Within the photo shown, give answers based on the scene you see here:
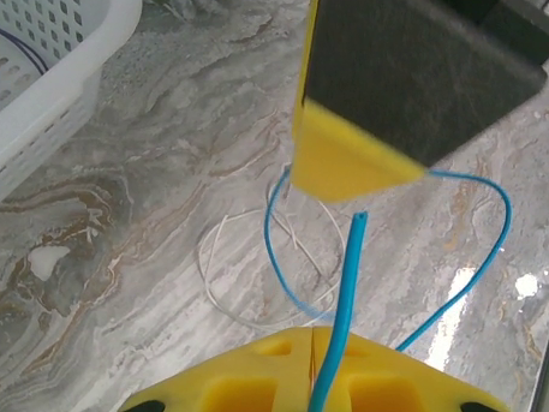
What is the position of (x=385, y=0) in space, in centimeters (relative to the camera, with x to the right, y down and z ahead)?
(2.3, -4.3, 9.6)

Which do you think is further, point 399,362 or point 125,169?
point 125,169

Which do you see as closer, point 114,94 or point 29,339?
point 29,339

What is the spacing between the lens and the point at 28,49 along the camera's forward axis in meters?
0.308

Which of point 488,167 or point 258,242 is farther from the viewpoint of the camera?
point 488,167

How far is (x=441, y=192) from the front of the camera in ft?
1.044

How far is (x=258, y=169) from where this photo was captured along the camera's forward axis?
0.309 m

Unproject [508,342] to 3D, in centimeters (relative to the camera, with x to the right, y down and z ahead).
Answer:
(14.7, 8.6, 29.0)

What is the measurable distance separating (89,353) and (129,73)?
17.8 cm

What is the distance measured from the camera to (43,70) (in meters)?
0.305

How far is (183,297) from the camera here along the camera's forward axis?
278 mm

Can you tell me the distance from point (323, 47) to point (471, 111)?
3.7 cm

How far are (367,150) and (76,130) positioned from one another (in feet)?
0.784

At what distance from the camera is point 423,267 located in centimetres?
30.0

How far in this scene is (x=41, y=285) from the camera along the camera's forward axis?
10.72 inches

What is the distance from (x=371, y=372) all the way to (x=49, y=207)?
26.1 cm

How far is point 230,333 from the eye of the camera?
0.903 feet

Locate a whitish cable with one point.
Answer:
(221, 291)
